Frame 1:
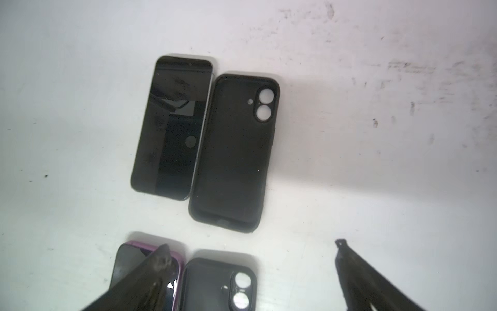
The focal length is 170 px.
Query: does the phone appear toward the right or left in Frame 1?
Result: Left
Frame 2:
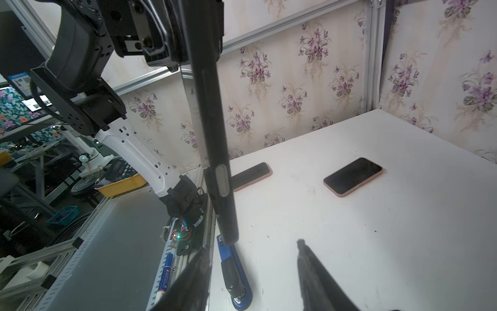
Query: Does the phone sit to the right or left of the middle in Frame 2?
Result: Right
